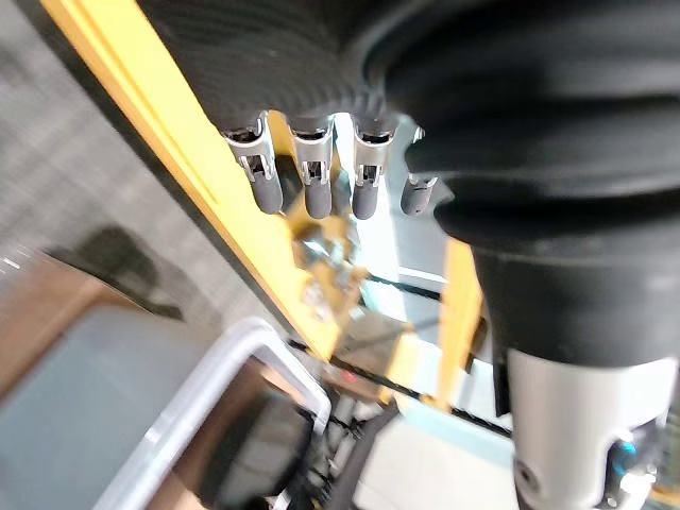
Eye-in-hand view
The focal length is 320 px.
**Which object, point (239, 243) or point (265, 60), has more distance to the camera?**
Point (239, 243) is the more distant one.

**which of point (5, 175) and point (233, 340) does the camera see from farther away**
Looks like point (5, 175).

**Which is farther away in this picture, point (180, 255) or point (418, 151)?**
Point (180, 255) is further.

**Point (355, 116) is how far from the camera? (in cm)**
Roughly 10.1cm from the viewpoint.

